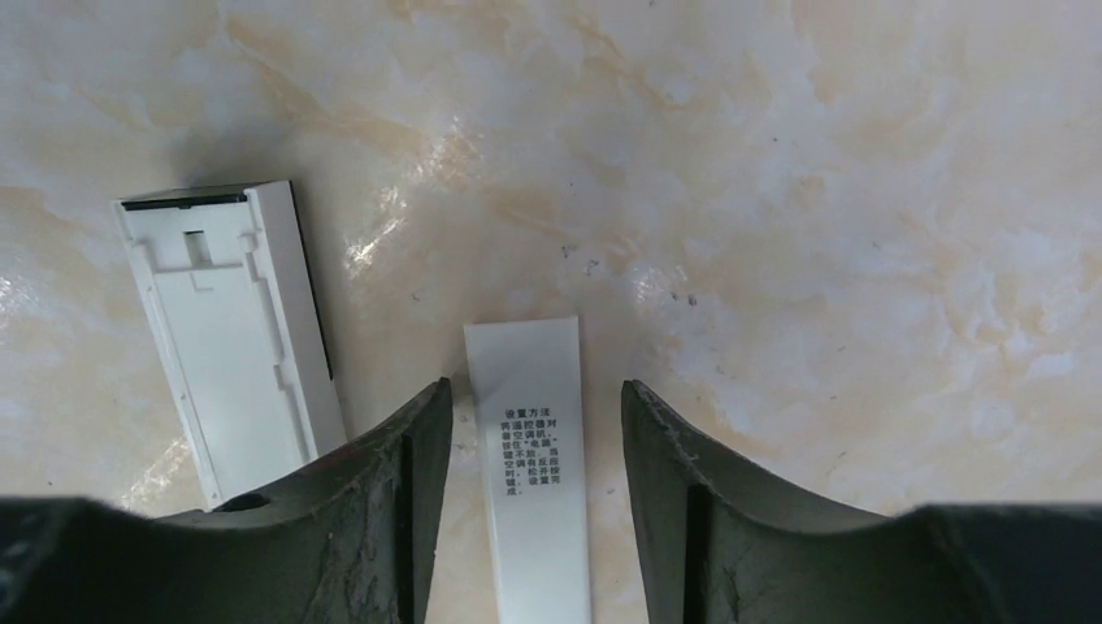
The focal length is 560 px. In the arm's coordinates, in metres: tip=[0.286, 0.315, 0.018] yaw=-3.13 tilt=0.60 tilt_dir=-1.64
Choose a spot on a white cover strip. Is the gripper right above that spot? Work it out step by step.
White cover strip: pixel (534, 442)
Spot straight below the gripper: (535, 388)
Error right in the picture ≈ 0.000 m
Error up in the picture ≈ -0.017 m
Picture right, in the arm's axes = (cos(yaw), sin(yaw)) = (cos(-3.13), sin(-3.13)) = (-1.000, -0.012)
Picture up, in the arm's axes = (-sin(yaw), cos(yaw)) = (0.012, -1.000)
Move = error right × picture right + error up × picture up = 0.000 × (-1.000, -0.012) + (-0.017) × (0.012, -1.000) = (0.000, 0.017) m
New position = tip + move = (0.286, 0.315) + (0.000, 0.017) = (0.286, 0.332) m
Length of the move = √(0.000² + 0.017²) = 0.017 m
Lined up (within 0.02 m)? 0.017 < 0.02, so yes
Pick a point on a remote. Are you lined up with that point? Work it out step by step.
Remote: pixel (228, 338)
Spot straight below the gripper: (535, 388)
Error right in the picture ≈ -0.067 m
Error up in the picture ≈ 0.023 m
Picture right, in the arm's axes = (cos(yaw), sin(yaw)) = (cos(-3.13), sin(-3.13)) = (-1.000, -0.012)
Picture up, in the arm's axes = (-sin(yaw), cos(yaw)) = (0.012, -1.000)
Move = error right × picture right + error up × picture up = -0.067 × (-1.000, -0.012) + 0.023 × (0.012, -1.000) = (0.067, -0.022) m
New position = tip + move = (0.286, 0.315) + (0.067, -0.022) = (0.353, 0.293) m
Length of the move = √(0.067² + (-0.022)²) = 0.071 m
Lined up (within 0.02 m)? 0.071 ≥ 0.02, so no
